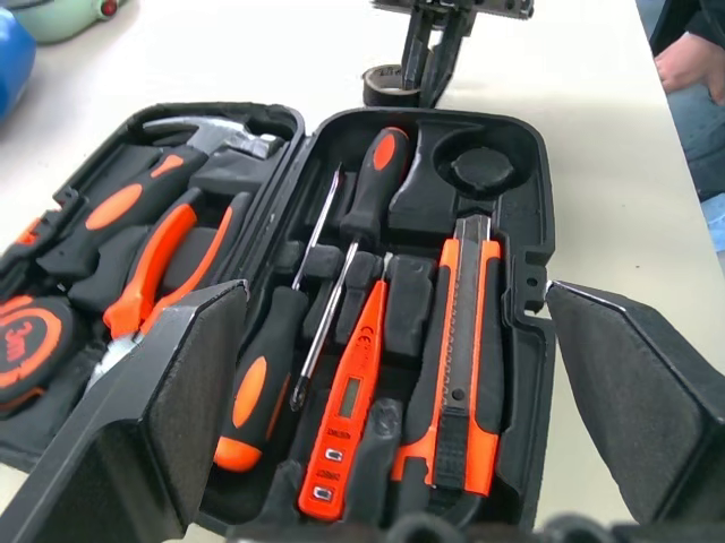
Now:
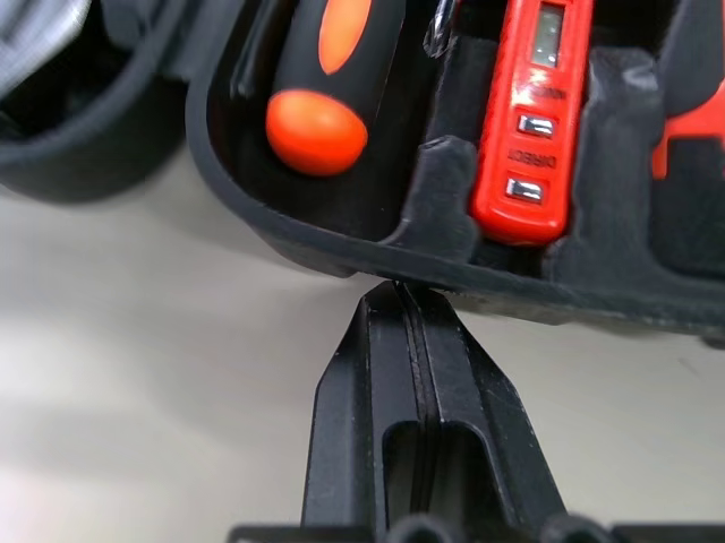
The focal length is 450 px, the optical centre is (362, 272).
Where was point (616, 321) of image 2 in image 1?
out of view
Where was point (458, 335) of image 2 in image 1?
on the gripper
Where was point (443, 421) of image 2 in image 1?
out of view
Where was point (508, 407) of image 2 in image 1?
on the gripper
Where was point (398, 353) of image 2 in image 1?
out of view
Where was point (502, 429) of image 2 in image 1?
on the gripper
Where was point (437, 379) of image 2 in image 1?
out of view
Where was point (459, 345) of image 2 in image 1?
on the gripper
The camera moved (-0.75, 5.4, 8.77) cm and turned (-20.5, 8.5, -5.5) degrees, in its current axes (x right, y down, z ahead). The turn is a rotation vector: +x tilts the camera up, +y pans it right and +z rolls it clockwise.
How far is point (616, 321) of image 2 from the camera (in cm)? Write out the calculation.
Match in image 1: out of view, so can't triangulate
Estimated depth ≈ 7.3 cm
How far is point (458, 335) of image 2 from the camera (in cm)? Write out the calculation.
Match in image 1: it moves with the camera, so can't triangulate
Estimated depth ≈ 7.4 cm
